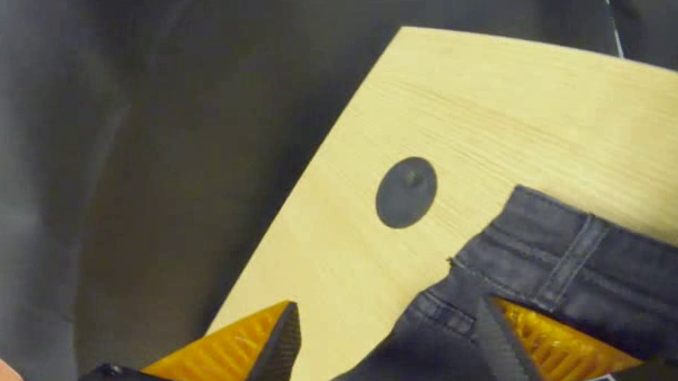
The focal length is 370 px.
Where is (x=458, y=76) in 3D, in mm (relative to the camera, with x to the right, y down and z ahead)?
(88, -96, 240)

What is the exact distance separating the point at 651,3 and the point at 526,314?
2.368 ft

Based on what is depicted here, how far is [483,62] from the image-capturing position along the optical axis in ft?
0.736

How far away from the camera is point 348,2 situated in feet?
0.904

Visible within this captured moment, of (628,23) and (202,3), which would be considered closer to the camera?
(202,3)

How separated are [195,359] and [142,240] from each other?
0.244 meters

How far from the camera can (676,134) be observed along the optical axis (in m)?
0.106

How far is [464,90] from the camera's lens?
9.10 inches

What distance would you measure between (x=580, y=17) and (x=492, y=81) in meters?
0.433

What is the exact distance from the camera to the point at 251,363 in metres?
0.098

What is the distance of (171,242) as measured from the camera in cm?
31.4

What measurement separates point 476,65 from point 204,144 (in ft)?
0.747

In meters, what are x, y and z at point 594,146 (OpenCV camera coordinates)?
(0.126, -0.023, 0.142)

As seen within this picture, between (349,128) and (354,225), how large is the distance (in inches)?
4.23

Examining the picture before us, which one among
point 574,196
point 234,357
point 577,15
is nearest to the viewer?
point 234,357

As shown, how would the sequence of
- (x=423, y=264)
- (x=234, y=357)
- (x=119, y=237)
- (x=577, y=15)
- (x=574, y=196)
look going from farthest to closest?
(x=577, y=15) → (x=119, y=237) → (x=423, y=264) → (x=574, y=196) → (x=234, y=357)

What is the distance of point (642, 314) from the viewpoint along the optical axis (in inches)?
3.46

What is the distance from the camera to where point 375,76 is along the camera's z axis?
0.321m

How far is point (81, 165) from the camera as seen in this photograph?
24.0 centimetres

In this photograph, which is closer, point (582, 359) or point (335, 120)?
point (582, 359)

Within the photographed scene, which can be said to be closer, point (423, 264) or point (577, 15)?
point (423, 264)

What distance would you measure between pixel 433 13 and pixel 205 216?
32.2cm

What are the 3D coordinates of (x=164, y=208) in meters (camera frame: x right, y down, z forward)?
(-0.158, 0.021, 0.295)
